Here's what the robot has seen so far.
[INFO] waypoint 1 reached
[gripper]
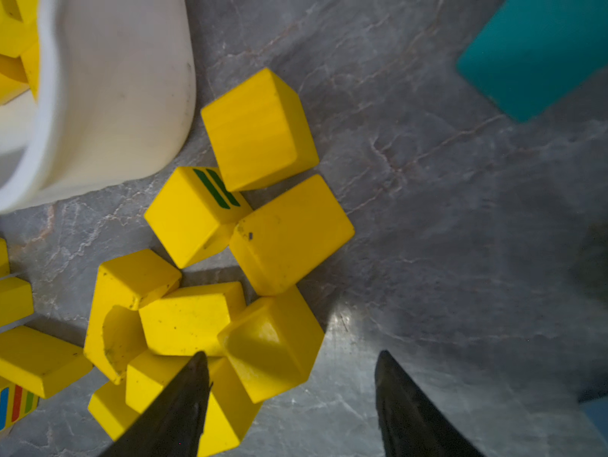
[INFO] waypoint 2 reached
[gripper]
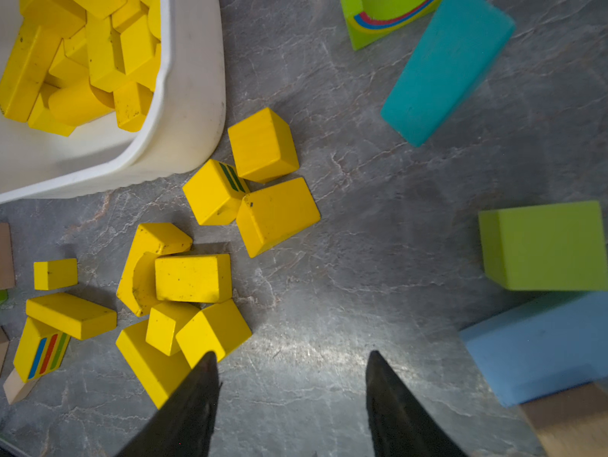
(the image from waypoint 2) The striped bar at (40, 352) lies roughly 29.4 centimetres from the fingertips.
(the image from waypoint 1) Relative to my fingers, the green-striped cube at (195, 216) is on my left.
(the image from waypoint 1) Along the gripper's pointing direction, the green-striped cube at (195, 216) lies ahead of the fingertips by 2.8 centimetres.
